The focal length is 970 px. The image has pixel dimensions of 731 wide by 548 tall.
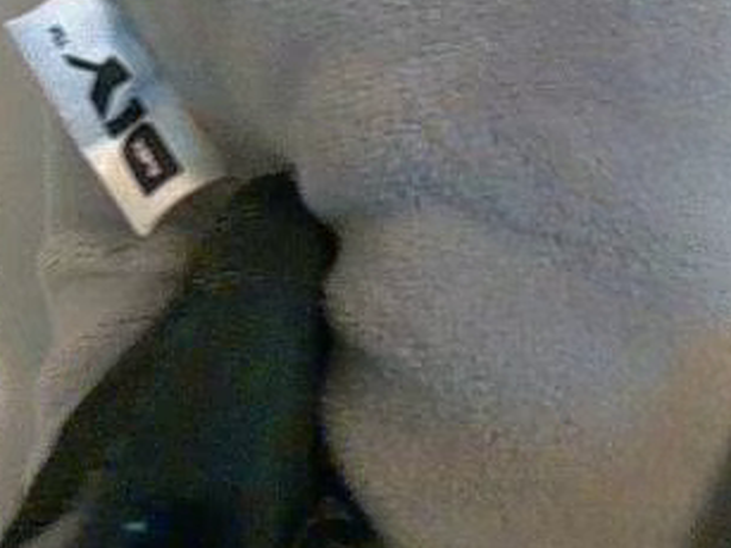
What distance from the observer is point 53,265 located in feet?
0.41

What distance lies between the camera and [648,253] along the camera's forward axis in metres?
0.07

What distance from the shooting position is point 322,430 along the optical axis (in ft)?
0.27

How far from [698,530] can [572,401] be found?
0.054 feet

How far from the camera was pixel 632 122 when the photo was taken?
72mm

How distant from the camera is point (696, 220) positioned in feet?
0.24

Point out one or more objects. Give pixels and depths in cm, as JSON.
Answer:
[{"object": "small white sewn-in label", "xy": [113, 98], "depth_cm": 10.5}]

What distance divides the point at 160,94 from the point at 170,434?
1.84 inches

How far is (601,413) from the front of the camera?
76mm

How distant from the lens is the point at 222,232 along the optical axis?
0.09 m

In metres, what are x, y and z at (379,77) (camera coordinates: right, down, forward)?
(0.001, -0.015, 0.075)

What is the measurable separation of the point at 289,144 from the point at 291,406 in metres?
0.02

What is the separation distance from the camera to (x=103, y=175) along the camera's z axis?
10.6cm

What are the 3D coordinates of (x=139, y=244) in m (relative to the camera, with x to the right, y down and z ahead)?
(-0.025, -0.003, 0.112)
